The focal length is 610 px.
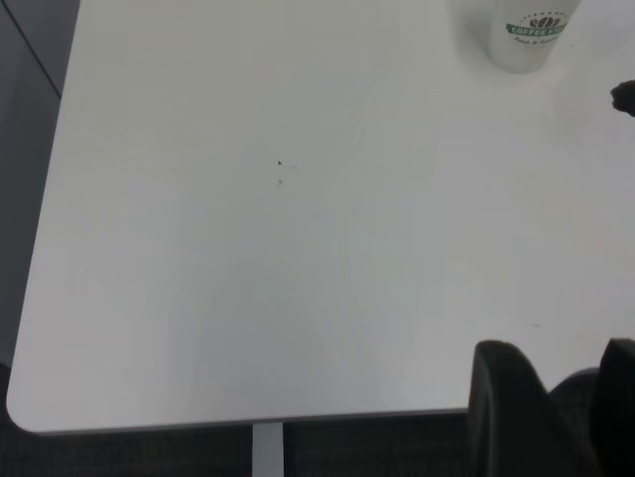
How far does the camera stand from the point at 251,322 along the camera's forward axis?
0.478 m

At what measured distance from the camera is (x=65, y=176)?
546 millimetres

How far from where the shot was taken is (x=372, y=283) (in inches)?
19.34

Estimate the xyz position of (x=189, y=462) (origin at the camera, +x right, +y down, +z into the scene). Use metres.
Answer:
(-0.261, 0.419, 1.185)

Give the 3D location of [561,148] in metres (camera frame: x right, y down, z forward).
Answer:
(0.212, -0.087, 0.548)

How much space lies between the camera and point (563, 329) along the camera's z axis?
1.544ft

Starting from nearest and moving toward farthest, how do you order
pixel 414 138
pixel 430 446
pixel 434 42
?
pixel 414 138 < pixel 434 42 < pixel 430 446

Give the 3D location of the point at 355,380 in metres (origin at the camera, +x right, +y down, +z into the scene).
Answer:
(0.024, 0.101, 0.456)

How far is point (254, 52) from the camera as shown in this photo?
0.608 meters

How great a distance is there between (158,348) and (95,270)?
0.089 meters

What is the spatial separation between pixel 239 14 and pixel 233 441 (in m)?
0.848

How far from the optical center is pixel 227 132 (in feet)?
1.849

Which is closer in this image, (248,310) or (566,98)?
(248,310)

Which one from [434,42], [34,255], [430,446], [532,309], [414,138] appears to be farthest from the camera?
[430,446]

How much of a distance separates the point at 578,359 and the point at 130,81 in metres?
0.470

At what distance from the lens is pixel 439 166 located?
542 mm

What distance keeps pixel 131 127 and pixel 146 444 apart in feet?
2.709

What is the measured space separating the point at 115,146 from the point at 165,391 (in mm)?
236

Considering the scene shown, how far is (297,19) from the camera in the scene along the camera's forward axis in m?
0.627

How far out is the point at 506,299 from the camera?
1.585 ft

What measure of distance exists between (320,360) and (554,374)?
0.569 ft

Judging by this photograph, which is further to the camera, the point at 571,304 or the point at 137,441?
the point at 137,441

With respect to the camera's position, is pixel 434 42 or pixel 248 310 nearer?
pixel 248 310
